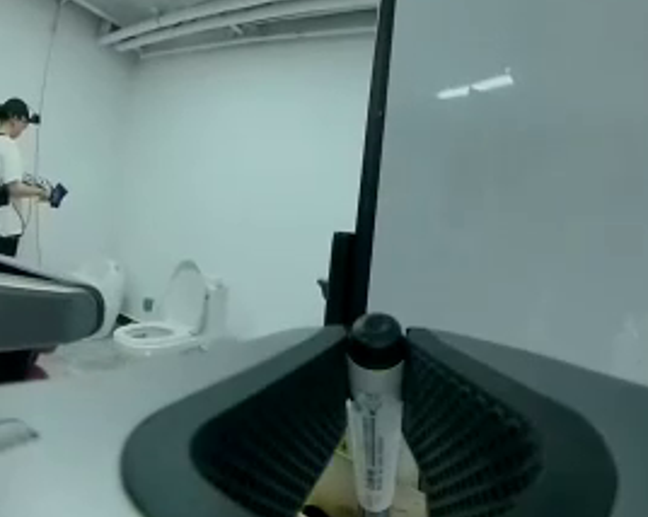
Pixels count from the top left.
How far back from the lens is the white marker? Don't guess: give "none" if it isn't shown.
0.13 metres
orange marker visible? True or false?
false
